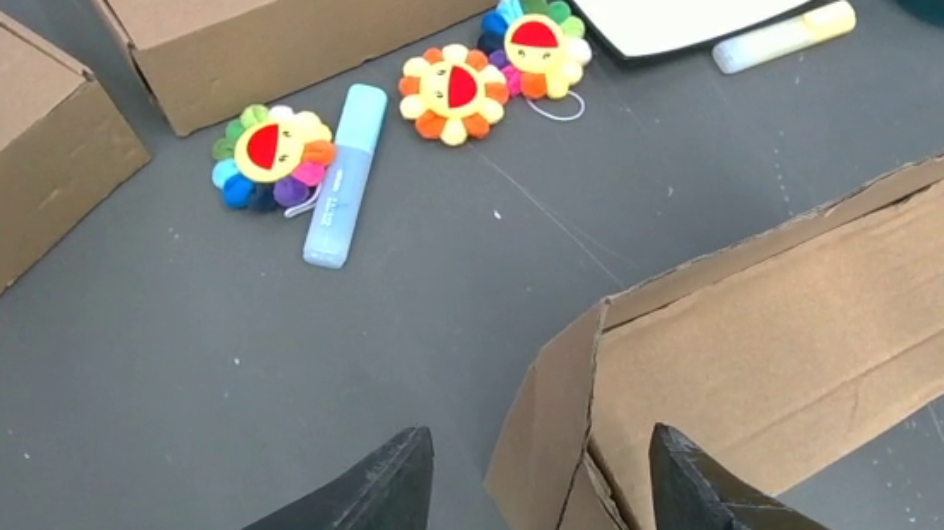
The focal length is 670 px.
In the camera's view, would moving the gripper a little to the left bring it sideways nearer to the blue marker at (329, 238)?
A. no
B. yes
B. yes
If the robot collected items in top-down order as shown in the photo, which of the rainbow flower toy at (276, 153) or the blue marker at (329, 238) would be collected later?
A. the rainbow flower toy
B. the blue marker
B. the blue marker
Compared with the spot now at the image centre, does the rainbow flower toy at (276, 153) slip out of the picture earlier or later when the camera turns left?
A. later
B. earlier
A. later
